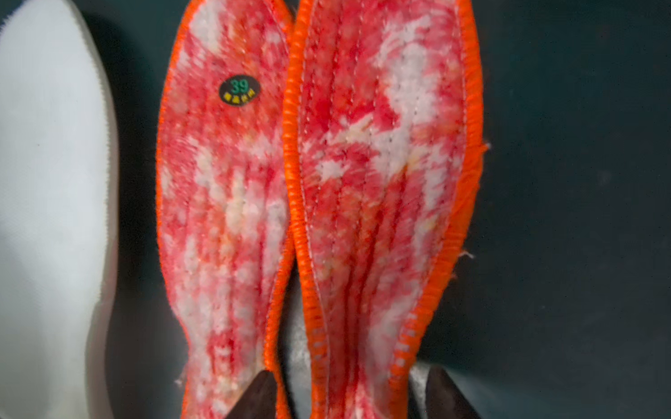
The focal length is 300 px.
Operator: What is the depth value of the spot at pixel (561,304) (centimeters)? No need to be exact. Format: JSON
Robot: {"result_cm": 11}
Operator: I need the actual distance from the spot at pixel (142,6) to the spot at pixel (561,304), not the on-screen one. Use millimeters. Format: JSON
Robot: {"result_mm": 217}
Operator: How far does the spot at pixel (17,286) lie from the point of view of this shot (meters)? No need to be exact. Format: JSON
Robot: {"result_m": 0.15}
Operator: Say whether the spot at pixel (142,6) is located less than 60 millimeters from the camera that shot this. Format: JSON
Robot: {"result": false}
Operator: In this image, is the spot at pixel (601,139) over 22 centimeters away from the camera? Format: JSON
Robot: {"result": false}
